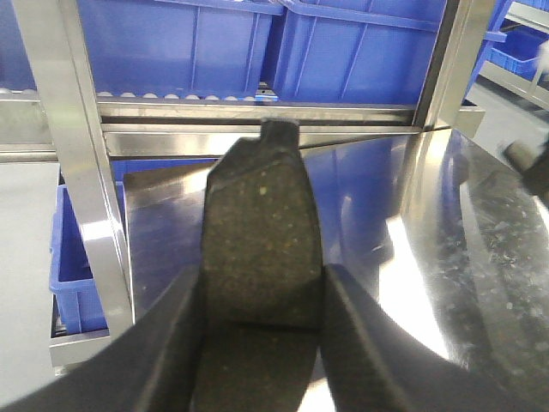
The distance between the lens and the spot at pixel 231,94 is 30.6 inches.
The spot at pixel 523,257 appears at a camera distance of 20.7 inches.
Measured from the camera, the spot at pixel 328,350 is 4.2 inches away.
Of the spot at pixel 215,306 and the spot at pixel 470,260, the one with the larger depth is the spot at pixel 470,260.
